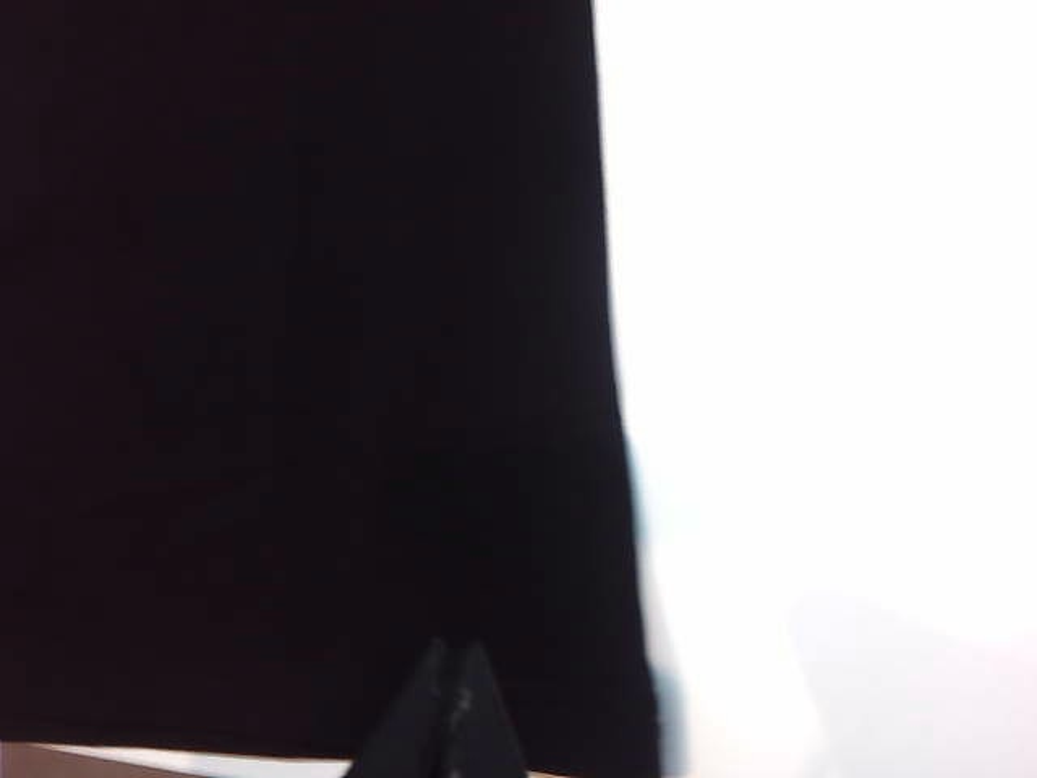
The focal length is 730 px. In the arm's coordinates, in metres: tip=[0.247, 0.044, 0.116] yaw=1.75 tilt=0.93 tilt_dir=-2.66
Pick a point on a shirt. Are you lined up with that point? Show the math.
Shirt: at (292, 355)
Going straight down, the gripper lands at: (636, 657)
Offset right in the picture ≈ -0.108 m
Offset up in the picture ≈ 0.087 m
Picture right, in the arm's axes = (cos(yaw), sin(yaw)) = (cos(1.75), sin(1.75)) = (-0.178, 0.984)
Picture up, in the arm's axes = (-sin(yaw), cos(yaw)) = (-0.984, -0.178)
Move = offset right × picture right + offset up × picture up = -0.108 × (-0.178, 0.984) + 0.087 × (-0.984, -0.178) = (-0.066, -0.122) m
Target = tip + move = (0.247, 0.044) + (-0.066, -0.122) = (0.181, -0.078) m
Distance to move = √((-0.066)² + (-0.122)²) = 0.139 m
Lined up (within 0.02 m)? 0.139 ≥ 0.02, so no
